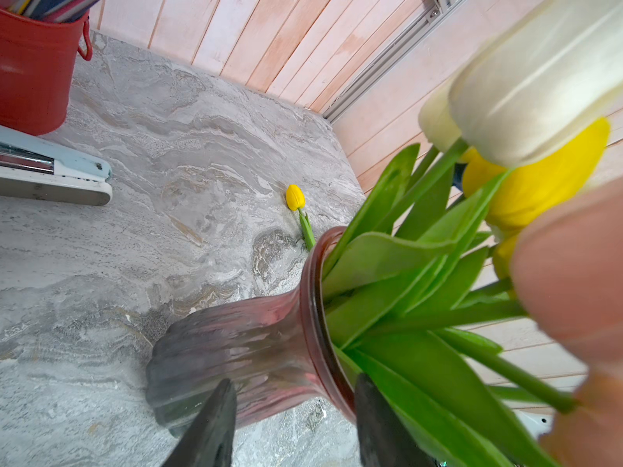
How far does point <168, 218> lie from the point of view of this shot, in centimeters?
30.2 cm
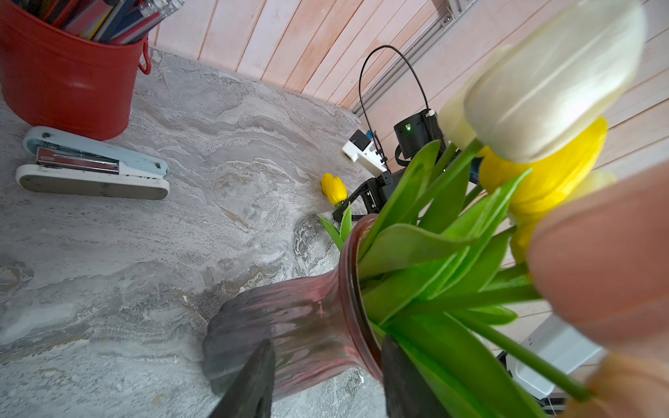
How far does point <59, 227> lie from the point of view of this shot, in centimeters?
20.6 cm
